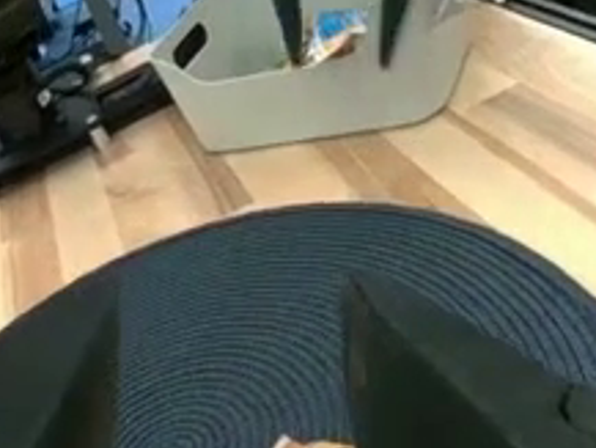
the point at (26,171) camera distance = 0.72 metres.
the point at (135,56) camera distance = 0.84 metres.
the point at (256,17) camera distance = 0.69 metres.
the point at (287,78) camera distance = 0.57 metres.
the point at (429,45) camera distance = 0.56 metres.
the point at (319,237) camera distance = 0.50 metres.
